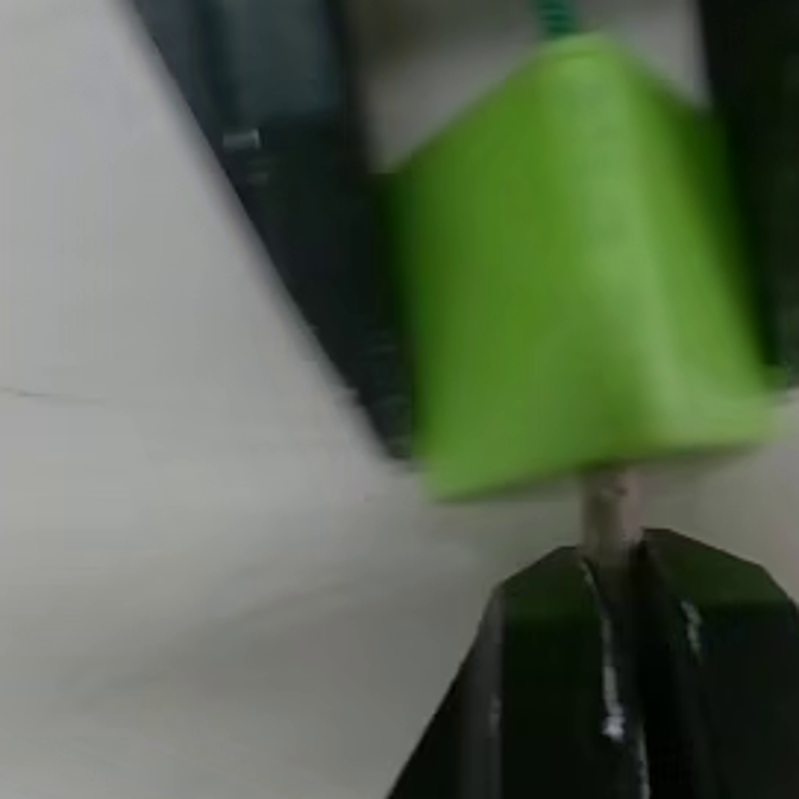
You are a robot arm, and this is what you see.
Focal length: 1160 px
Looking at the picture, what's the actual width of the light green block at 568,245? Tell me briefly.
The width of the light green block at 568,245 is 2.5 cm.
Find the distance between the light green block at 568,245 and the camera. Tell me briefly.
In this image, the depth of the light green block at 568,245 is roughly 7.9 cm.
